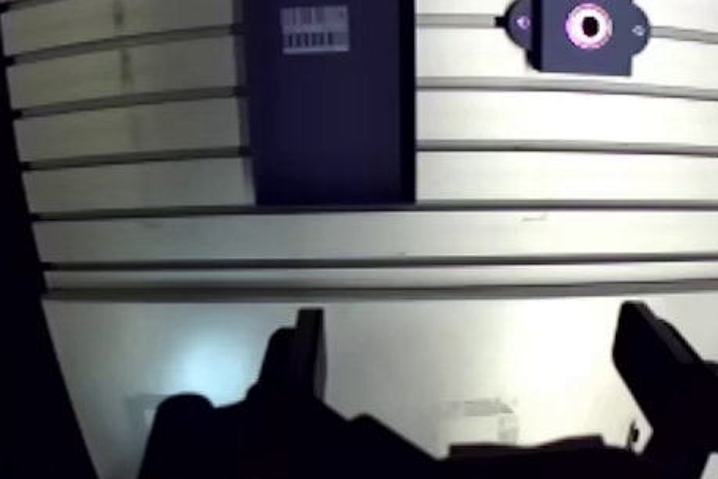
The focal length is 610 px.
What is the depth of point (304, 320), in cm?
15.7
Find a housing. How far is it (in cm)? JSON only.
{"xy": [551, 37], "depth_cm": 41.4}
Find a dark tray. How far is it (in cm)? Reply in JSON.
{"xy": [331, 120], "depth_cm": 46.2}
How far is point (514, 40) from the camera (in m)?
0.432
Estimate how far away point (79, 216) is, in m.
0.511
